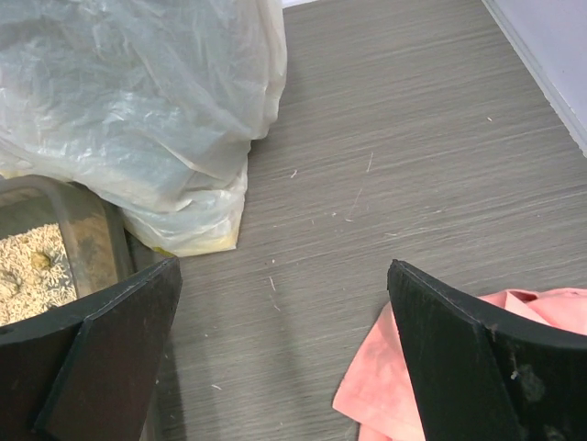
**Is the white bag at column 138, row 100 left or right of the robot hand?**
left

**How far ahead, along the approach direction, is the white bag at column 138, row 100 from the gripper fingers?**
164 millimetres

